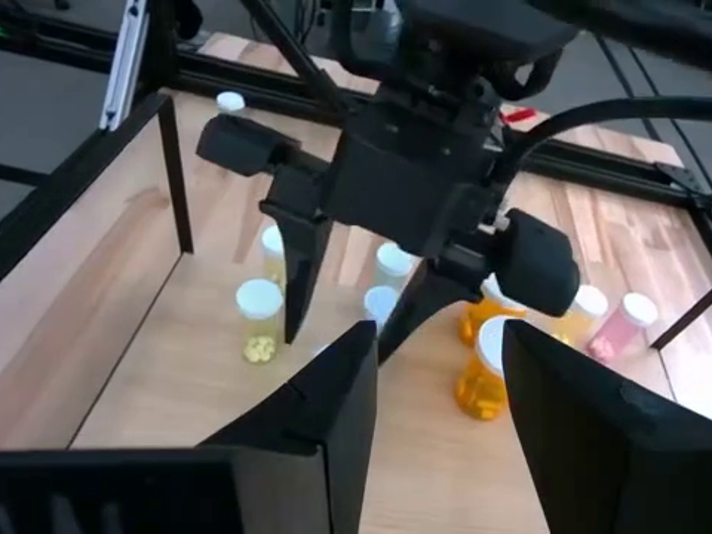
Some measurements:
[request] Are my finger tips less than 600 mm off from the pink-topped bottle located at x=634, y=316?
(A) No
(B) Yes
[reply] (B)
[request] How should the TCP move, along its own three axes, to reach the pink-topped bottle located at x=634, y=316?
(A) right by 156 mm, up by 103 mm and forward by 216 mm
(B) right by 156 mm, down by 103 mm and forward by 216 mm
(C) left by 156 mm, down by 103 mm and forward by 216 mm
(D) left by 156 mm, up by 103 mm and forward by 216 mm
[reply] (B)
